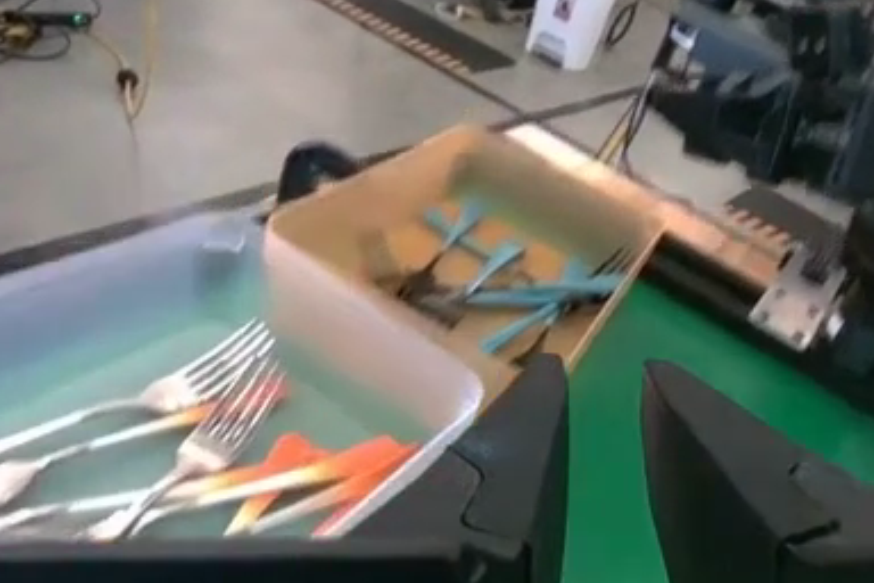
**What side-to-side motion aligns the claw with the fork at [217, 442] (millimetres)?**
165 millimetres left, approximately.

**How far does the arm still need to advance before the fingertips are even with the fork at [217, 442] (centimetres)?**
Roughly 20.4 centimetres.

